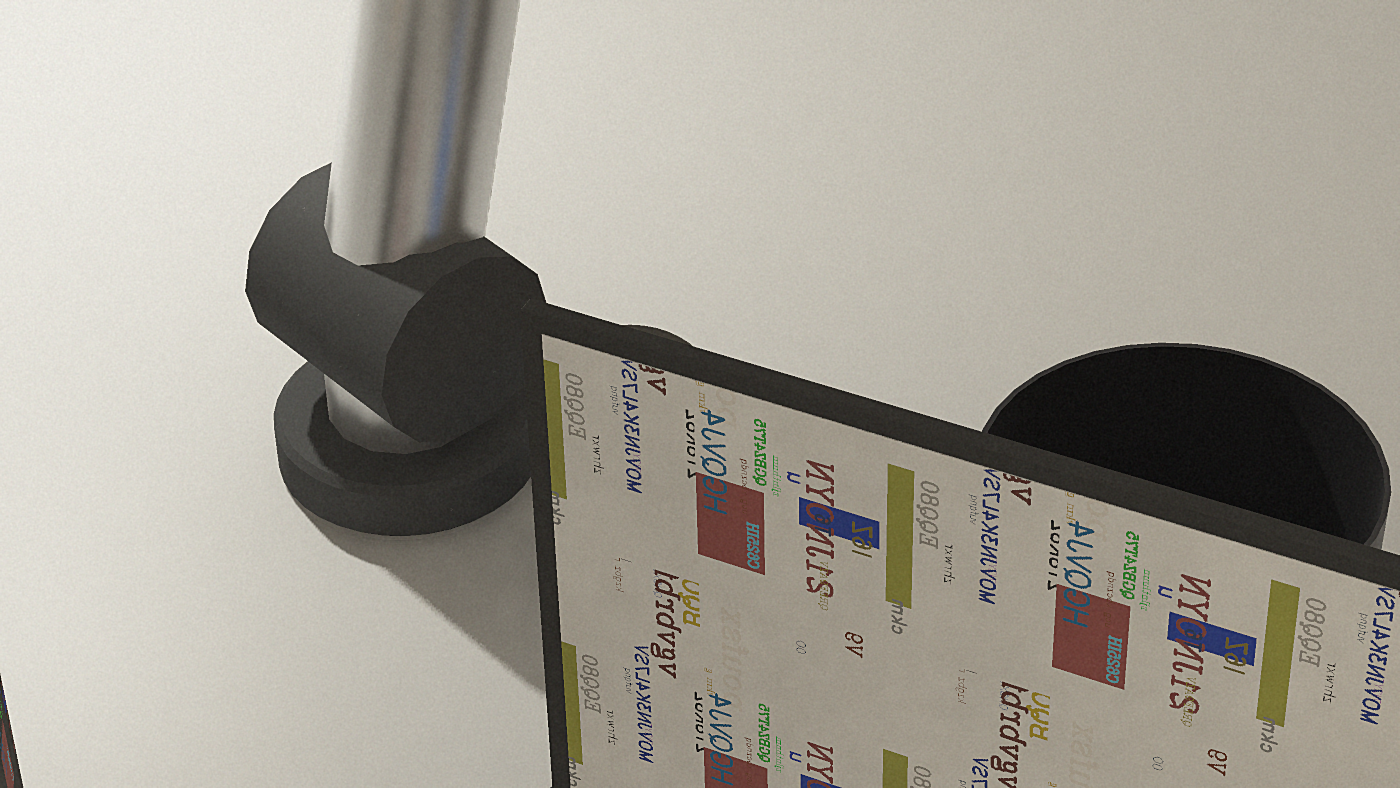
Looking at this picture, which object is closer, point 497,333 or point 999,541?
point 999,541

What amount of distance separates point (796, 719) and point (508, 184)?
79.7 cm

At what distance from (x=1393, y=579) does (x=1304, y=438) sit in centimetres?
60.8

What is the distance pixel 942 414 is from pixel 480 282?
286 millimetres

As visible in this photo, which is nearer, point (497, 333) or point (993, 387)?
point (497, 333)

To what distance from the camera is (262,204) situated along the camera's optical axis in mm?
2089

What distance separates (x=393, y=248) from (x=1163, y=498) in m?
0.67

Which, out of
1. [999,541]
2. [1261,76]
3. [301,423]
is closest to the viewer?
[999,541]

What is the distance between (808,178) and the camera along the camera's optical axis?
209.8cm

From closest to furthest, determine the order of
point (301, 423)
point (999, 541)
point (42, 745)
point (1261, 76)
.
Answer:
point (999, 541)
point (42, 745)
point (301, 423)
point (1261, 76)

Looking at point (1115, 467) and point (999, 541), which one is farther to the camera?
point (1115, 467)

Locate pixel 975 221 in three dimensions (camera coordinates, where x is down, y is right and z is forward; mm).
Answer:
(-100, 160, 2061)

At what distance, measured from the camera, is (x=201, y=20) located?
224.3 cm

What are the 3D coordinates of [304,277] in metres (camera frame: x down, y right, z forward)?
(-0.060, -0.202, 1.812)

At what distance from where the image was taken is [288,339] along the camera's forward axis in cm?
184.4

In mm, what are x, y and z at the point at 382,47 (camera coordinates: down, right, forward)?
(-170, -155, 1734)

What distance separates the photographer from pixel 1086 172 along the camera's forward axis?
209.6cm

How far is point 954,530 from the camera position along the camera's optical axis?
1.26 metres

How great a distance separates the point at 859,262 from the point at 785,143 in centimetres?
12.5

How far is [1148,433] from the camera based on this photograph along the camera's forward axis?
71.62 inches

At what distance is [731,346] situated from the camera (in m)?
1.98

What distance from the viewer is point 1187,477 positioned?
72.24 inches

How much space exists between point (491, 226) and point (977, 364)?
1.007 feet
